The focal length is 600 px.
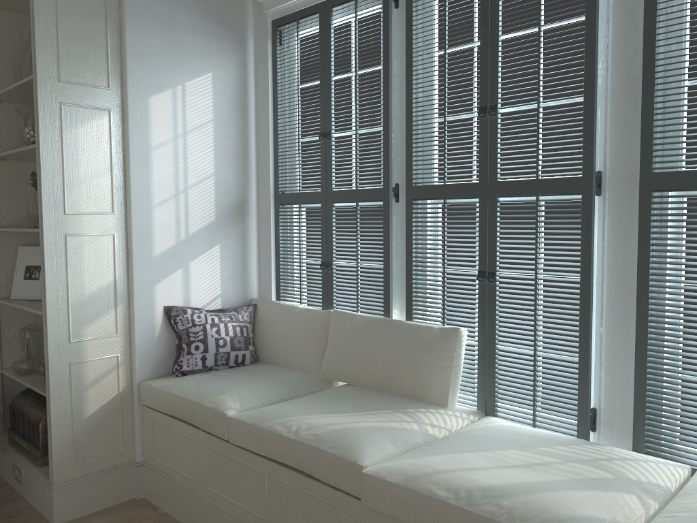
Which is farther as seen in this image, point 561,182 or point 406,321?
point 406,321

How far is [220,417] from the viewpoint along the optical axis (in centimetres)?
257

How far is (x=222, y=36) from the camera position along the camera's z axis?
3.35m

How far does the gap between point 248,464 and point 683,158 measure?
1.97m

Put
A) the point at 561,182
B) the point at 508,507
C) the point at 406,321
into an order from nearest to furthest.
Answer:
the point at 508,507 < the point at 561,182 < the point at 406,321

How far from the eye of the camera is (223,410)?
257cm

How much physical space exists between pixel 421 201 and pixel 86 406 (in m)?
1.89

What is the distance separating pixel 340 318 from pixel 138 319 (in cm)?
103

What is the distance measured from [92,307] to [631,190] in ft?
7.97

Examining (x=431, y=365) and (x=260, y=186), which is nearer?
(x=431, y=365)

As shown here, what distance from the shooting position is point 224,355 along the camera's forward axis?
10.4 ft

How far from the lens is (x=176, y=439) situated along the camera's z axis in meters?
2.87

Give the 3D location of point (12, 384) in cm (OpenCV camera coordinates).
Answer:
(-197, 72, 355)

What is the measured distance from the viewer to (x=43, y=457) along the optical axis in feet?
9.96

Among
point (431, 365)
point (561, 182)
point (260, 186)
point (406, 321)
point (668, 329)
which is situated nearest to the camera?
point (668, 329)

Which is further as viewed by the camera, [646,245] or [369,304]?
[369,304]

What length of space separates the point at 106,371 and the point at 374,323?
4.44ft

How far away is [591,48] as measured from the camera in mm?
2145

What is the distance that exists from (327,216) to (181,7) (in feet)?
4.40

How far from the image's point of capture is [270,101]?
347 cm

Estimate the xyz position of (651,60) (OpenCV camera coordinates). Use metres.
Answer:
(1.01, -0.67, 2.01)

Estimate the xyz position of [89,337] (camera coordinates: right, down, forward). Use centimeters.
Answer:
(-126, 37, 293)

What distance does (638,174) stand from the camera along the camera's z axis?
2.11 metres
